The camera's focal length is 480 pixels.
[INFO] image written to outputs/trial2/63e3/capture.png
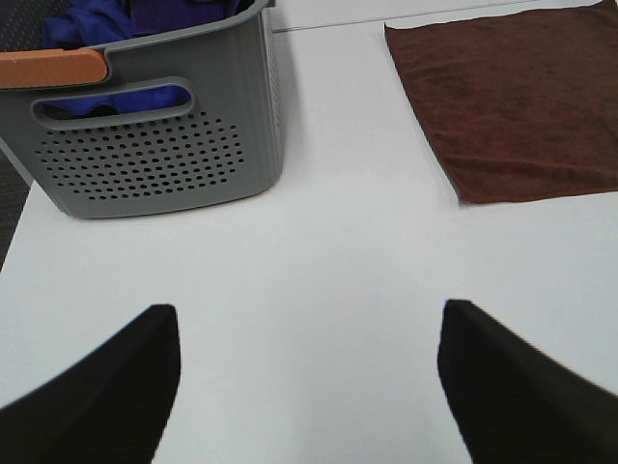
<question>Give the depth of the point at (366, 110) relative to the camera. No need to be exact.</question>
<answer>around 0.56 m</answer>
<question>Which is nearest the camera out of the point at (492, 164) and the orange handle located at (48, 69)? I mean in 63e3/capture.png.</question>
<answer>the orange handle located at (48, 69)</answer>
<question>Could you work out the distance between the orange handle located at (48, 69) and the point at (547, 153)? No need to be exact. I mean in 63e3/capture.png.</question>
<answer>around 0.45 m</answer>
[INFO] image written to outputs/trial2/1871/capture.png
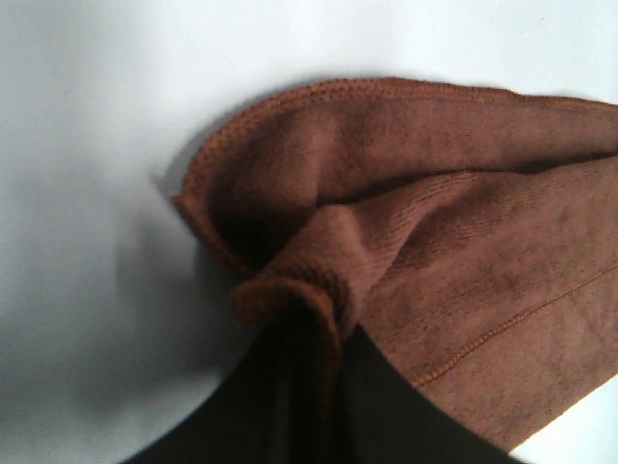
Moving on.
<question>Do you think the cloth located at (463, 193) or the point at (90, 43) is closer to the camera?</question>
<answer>the point at (90, 43)</answer>
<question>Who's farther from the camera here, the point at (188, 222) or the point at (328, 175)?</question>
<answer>the point at (328, 175)</answer>
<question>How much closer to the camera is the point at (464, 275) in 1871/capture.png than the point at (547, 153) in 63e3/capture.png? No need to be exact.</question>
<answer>0.33 m</answer>
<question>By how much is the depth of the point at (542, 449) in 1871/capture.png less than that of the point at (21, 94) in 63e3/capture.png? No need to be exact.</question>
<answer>0.12 m</answer>
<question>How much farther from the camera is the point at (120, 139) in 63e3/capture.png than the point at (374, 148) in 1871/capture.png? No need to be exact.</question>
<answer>0.26 m</answer>
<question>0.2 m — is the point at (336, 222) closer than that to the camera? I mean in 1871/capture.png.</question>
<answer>yes</answer>
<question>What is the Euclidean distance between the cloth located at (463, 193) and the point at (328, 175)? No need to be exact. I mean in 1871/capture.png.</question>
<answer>around 0.05 m</answer>
